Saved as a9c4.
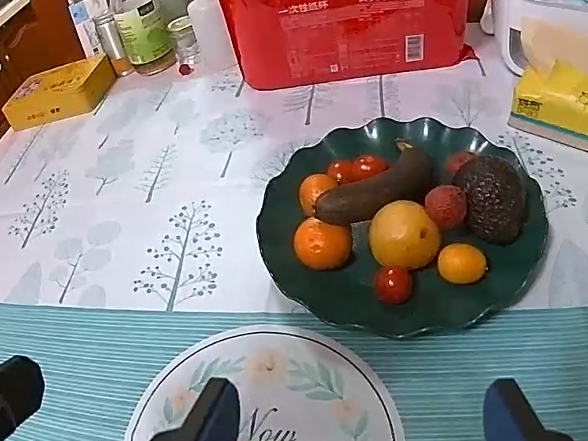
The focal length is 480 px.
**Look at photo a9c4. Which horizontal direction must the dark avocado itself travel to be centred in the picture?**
left

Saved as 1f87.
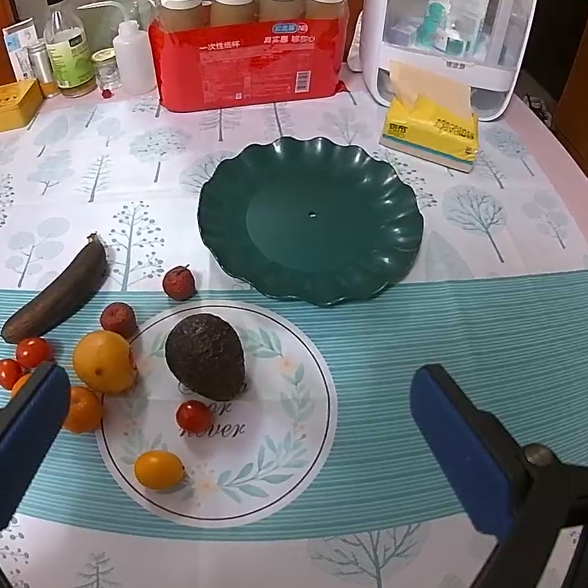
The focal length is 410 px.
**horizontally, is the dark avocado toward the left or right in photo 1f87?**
left

